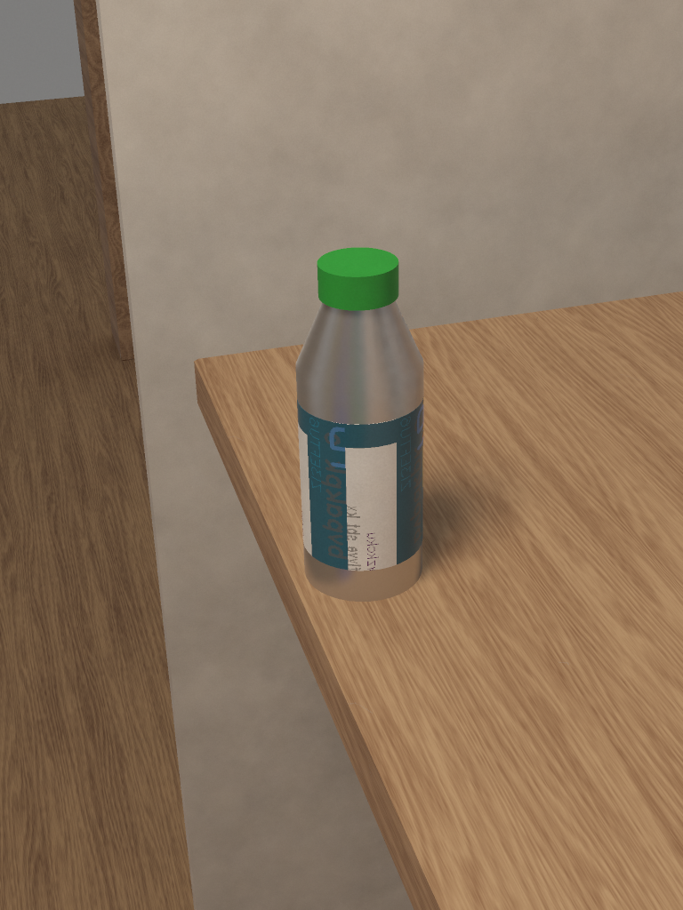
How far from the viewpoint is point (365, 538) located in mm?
525

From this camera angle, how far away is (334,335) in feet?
1.621

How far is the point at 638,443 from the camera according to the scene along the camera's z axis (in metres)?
0.648

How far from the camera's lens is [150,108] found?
34.46 inches

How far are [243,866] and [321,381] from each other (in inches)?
32.56

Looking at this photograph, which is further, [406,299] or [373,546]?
[406,299]

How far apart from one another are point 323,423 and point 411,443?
0.036 m

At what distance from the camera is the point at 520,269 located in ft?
3.305

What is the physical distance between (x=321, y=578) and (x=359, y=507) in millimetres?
41

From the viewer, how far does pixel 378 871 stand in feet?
4.162

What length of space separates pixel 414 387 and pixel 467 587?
9.2cm

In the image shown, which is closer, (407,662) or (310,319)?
(407,662)

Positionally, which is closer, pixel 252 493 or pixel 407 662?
pixel 407 662

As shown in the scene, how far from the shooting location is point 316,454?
0.515 meters

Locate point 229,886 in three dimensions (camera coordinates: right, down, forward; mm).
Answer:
(-102, 392, 1224)

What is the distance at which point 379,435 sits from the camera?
1.651ft

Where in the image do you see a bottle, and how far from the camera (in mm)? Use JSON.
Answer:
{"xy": [360, 433], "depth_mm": 502}

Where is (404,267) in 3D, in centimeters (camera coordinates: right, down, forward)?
(4.6, -13.7, 97.9)
